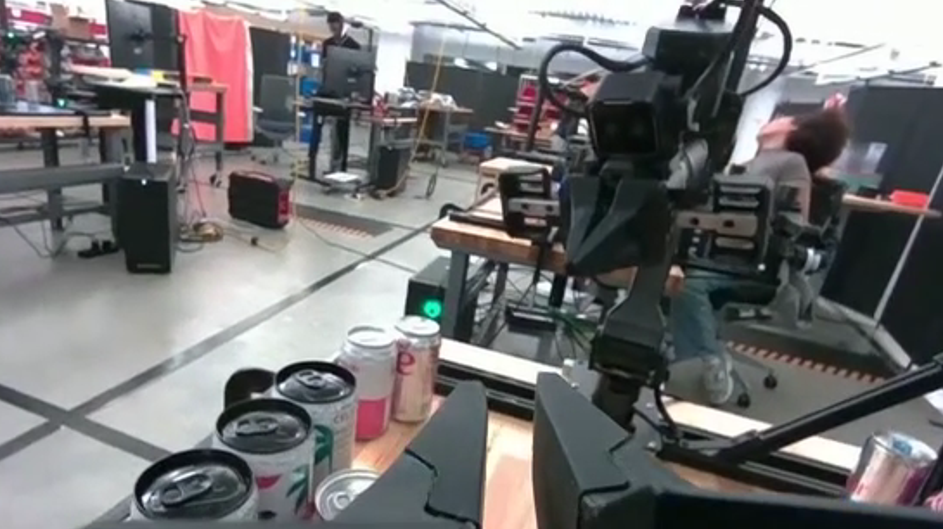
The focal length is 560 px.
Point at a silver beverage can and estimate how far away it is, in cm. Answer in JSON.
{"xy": [417, 346], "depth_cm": 67.2}
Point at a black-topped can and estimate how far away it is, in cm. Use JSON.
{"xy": [317, 384], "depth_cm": 37.4}
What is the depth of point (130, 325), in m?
2.79
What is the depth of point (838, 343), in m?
3.48
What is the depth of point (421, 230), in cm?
521.6
